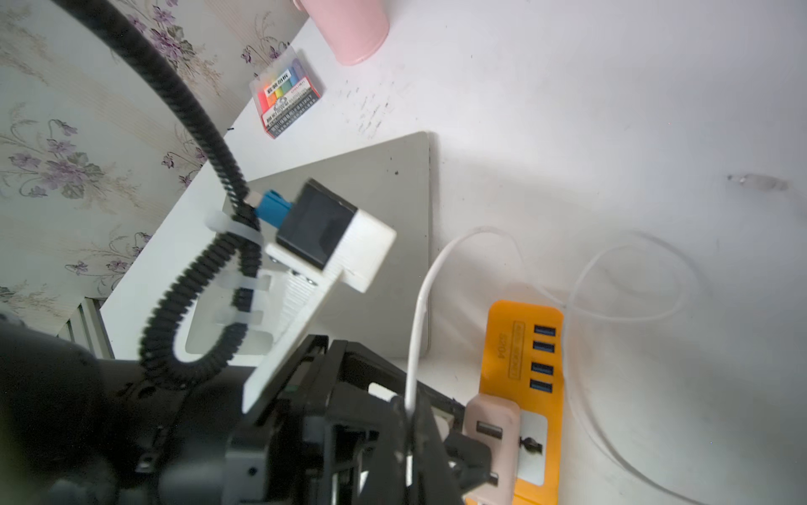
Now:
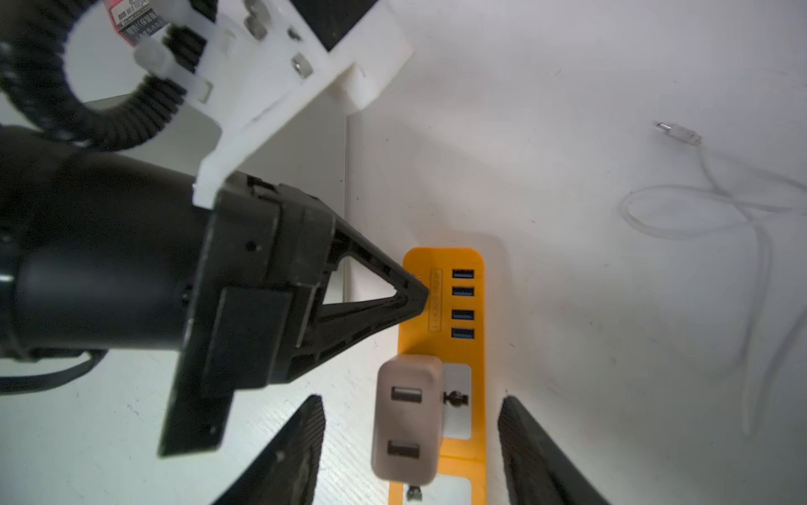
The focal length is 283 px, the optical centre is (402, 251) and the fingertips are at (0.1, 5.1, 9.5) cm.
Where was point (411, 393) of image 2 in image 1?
[493, 430]
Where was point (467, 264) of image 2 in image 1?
[549, 322]
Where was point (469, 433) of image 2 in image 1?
[541, 480]
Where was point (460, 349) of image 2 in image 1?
[537, 400]
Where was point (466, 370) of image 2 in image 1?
[542, 421]
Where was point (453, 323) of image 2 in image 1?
[532, 375]
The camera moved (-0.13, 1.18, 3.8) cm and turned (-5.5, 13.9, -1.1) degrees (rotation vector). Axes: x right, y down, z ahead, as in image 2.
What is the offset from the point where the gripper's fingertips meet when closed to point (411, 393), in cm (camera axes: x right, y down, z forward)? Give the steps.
In image 1: (493, 430)
Lens distortion: small
Corrected for the turn = (493, 430) rotated by (5.5, -13.9, 1.1) degrees = (416, 388)
Shift in x = 416 - 411 = 5 px, too small to triangulate
Estimated depth: about 13.3 cm
Right of the camera: about 0.4 cm
Down from the camera: about 6.2 cm
From the fingertips = (right, down, depth) - fingertips = (0.4, 6.2, 13.3) - (0.1, 5.1, 9.5) = (0.3, 1.1, 3.8) cm
Between the fingers? no
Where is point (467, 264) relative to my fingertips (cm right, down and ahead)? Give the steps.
In image 1: (549, 322)
Lens distortion: small, but non-square pixels can throw off triangulation
Estimated depth: about 17.1 cm
Right of the camera = (x - centre x) * depth / focal length = (467 - 402) * 17.1 / 283 = 3.9 cm
Down from the camera = (y - centre y) * depth / focal length = (264 - 251) * 17.1 / 283 = 0.8 cm
From the fingertips = (right, down, depth) - fingertips = (3.9, 0.8, 17.1) - (0.1, 5.1, 9.5) = (3.8, -4.3, 7.6) cm
Between the fingers? no
